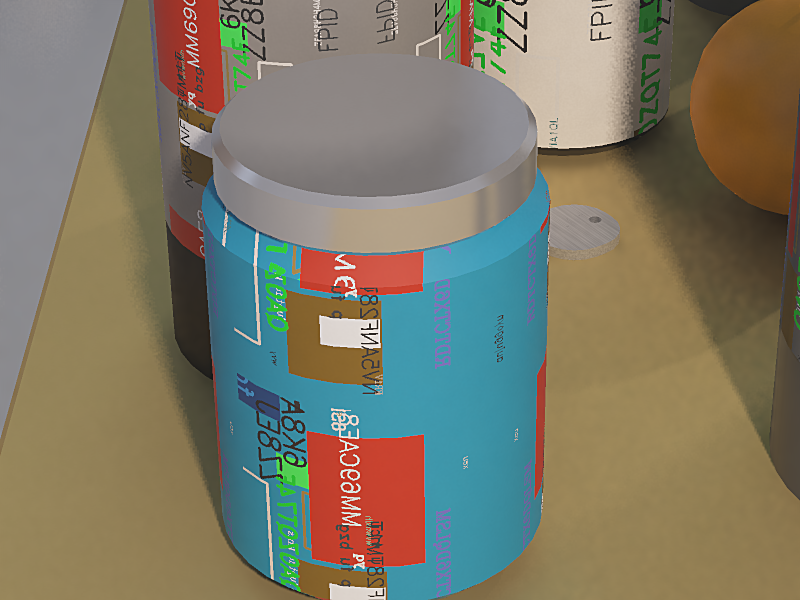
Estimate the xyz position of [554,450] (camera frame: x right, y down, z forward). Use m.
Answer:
(0.042, 0.041, 0.616)

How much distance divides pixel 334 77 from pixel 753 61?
18.5cm

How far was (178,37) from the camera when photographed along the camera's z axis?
1.949ft

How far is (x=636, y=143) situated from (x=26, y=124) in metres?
2.105

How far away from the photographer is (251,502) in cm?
55.5

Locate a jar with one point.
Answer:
(378, 325)

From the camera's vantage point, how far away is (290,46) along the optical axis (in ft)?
1.898

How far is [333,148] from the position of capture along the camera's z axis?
0.518 meters

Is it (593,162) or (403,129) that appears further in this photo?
(593,162)

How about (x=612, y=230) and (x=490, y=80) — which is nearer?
(x=490, y=80)

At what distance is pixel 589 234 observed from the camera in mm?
706

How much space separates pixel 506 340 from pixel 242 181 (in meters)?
0.072

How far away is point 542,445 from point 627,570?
0.126 ft

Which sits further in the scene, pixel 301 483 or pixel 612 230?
pixel 612 230

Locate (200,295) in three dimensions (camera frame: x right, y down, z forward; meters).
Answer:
(-0.055, -0.001, 0.634)

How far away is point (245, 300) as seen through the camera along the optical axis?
522mm

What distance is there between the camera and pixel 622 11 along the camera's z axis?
72.9cm

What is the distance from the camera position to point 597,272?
694 millimetres
